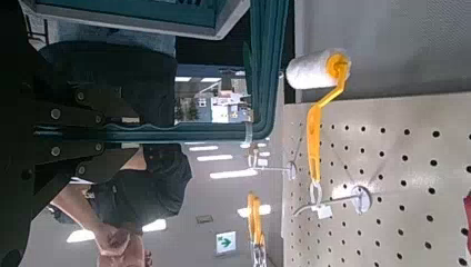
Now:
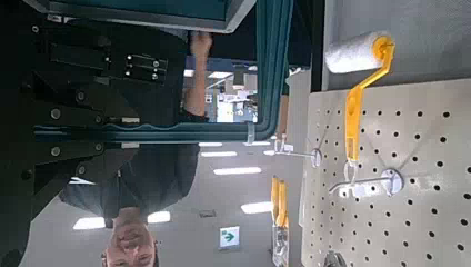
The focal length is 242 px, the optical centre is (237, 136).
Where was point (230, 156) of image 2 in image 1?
[226, 159]
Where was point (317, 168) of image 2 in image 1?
[293, 182]
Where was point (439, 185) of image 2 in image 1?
[403, 205]
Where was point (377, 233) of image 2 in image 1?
[350, 251]
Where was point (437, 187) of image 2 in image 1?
[402, 207]
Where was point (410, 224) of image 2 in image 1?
[379, 244]
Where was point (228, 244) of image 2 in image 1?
[224, 249]
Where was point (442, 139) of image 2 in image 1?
[404, 158]
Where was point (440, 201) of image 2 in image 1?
[405, 223]
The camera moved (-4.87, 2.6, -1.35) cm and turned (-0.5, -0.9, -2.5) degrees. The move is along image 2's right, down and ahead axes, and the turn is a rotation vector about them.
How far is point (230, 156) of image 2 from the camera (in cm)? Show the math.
In image 1: (226, 159)
Lens distortion: small
With the camera's turn undone = (226, 159) rotated by (0.5, 0.9, 2.5) degrees = (229, 156)
Parallax in x = 229 − 230 = -1 px, too small to triangulate
Estimated depth ≈ 394.5 cm
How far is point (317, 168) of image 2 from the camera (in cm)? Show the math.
In image 1: (293, 182)
Lens distortion: small
With the camera's turn undone = (293, 182) rotated by (0.5, 0.9, 2.5) degrees = (295, 182)
Parallax in x = 295 − 317 = -22 px
Pixels from centre = 295 − 237 = 58 px
Depth = (focal length × move right − pixels from centre × move ahead) / parallax = (242 × (-4.87) − 58 × (-1.35)) / (-22) = (-1178.54 − (-78.3)) / (-22) = -1100.24 / (-22) = 50.0 cm
